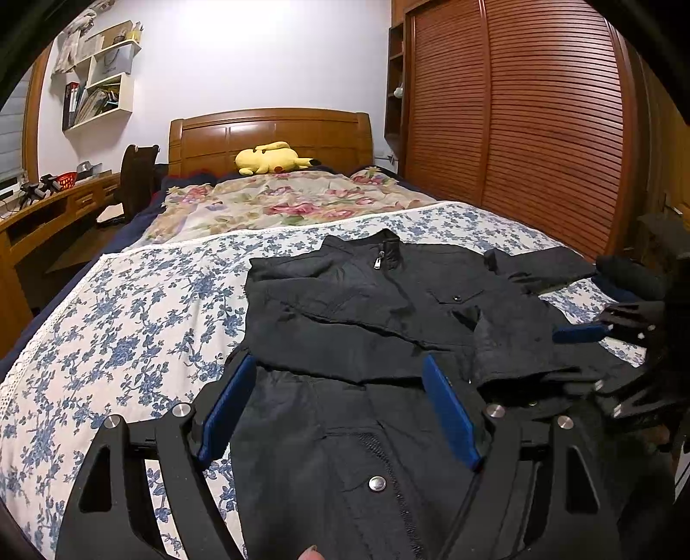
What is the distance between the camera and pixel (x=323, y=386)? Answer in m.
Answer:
Close to 0.247m.
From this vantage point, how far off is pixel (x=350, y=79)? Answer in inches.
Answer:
58.2in from the camera.
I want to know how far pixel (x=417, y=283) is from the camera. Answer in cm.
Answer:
That's 45.5cm.
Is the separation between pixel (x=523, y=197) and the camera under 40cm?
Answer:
no
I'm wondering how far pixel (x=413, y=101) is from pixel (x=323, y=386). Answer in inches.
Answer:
Estimated: 67.9in.
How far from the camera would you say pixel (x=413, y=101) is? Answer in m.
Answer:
It's 1.302m away.
